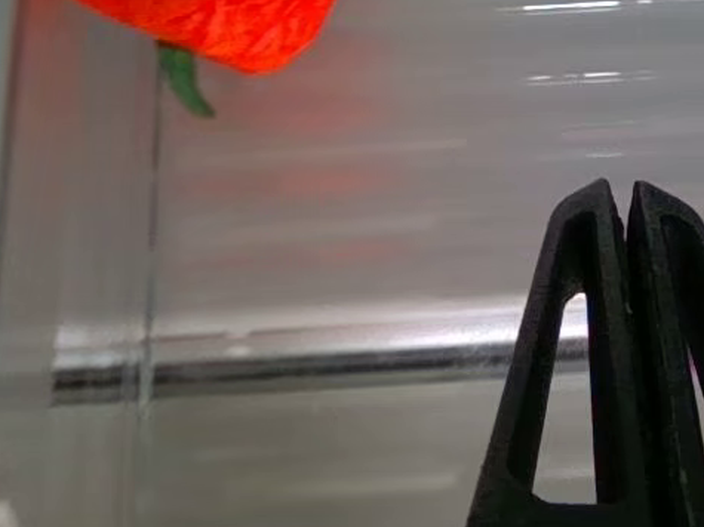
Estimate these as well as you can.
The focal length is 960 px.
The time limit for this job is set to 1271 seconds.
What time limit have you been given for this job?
1271 seconds

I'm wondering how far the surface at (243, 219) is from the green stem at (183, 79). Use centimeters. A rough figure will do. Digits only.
4

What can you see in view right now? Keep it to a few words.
Red-orange object with a green stem, shiny grey surface, metallic strip, black gripper fingers

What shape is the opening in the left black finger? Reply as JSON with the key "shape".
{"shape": "tall, narrow, roughly triangular, tapering towards the top"}

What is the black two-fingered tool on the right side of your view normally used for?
It is a gripper, used for grasping and holding objects.

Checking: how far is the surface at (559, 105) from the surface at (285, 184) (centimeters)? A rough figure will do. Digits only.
8

